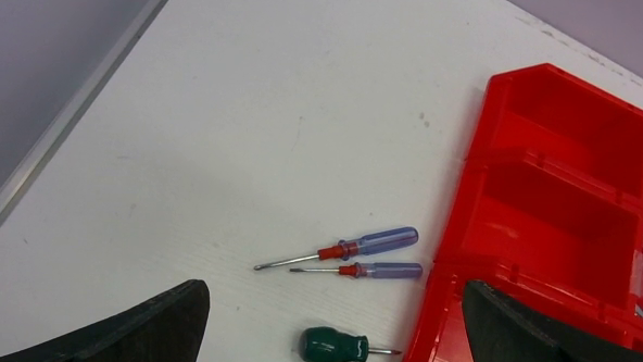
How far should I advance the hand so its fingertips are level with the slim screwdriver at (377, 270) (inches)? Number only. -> 6.0
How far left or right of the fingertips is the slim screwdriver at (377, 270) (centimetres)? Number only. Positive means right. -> +3.1
